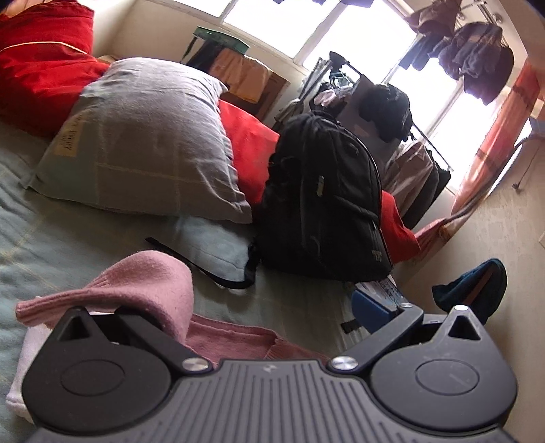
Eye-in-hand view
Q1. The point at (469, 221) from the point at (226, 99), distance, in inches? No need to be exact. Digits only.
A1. 76

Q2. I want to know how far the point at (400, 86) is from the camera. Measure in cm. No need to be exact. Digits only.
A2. 199

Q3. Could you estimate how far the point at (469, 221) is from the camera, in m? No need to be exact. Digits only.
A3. 1.47

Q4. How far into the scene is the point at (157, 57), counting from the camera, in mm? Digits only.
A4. 1597

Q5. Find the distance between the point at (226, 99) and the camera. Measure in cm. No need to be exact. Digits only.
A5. 141

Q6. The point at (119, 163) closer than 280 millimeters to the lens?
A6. no

